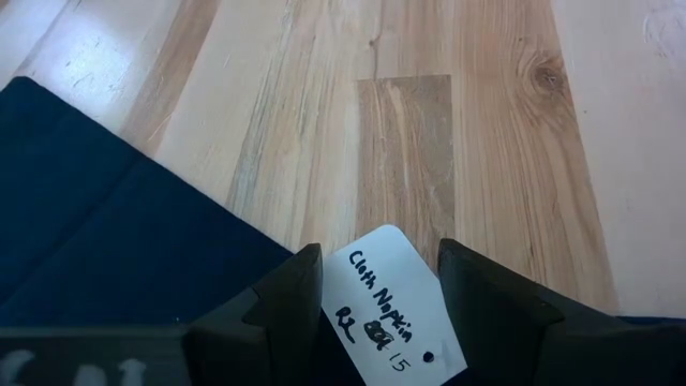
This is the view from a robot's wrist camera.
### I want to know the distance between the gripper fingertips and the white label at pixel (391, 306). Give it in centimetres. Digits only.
1.5

